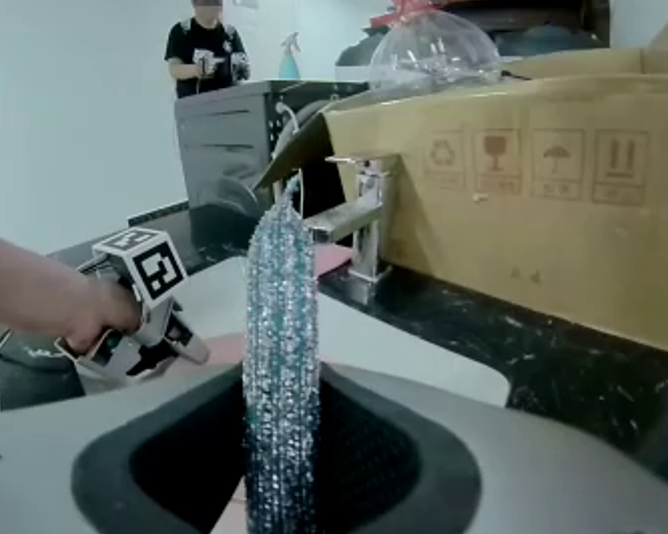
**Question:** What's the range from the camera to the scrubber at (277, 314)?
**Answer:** 8.6 cm or so.

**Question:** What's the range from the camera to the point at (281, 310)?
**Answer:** 8.7 cm or so.

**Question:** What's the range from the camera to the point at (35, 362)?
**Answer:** 24.3 cm or so.

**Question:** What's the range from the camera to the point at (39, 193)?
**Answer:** 135.4 cm or so.

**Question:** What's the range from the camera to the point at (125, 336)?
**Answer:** 27.3 cm or so.

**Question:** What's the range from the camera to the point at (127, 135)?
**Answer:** 168.8 cm or so.

